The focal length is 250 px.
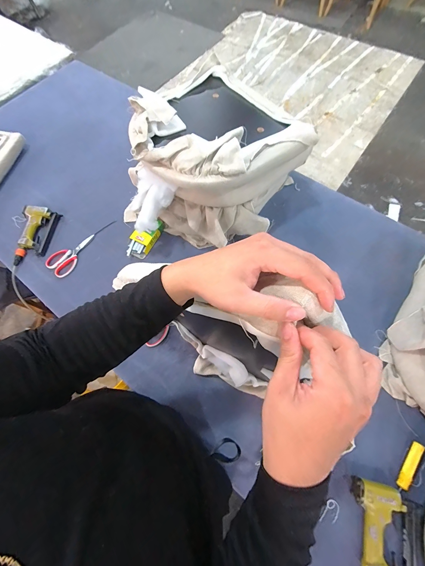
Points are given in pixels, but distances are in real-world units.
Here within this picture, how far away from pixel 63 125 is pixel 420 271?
1.694 m

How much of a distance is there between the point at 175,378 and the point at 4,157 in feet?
3.909

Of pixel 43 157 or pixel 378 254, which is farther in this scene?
pixel 43 157

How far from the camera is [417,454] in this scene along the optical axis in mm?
610

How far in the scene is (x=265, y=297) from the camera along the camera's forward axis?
0.240 metres

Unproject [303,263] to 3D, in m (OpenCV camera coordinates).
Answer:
(0.085, -0.018, 0.238)

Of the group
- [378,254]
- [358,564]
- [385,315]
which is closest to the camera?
[358,564]

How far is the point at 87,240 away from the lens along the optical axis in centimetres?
94.5

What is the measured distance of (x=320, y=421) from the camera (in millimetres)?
206

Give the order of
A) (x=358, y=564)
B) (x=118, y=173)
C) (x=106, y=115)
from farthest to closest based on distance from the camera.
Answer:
(x=106, y=115), (x=118, y=173), (x=358, y=564)

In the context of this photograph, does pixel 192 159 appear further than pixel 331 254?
No

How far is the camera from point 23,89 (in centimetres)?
137.1

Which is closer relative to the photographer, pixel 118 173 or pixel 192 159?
pixel 192 159

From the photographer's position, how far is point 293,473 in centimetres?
21.1

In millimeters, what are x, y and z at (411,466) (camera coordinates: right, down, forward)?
(480, 445, 612)

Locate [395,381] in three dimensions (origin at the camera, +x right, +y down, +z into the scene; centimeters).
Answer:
(49.1, 26.5, 67.6)

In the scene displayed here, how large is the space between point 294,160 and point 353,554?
1.013m

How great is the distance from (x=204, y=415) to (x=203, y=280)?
22.75 inches

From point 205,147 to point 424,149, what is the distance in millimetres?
2328

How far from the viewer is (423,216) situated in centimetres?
181.6

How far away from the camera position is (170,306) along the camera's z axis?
31.7 cm

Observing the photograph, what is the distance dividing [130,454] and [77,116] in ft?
5.194

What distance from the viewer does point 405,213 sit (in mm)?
1849
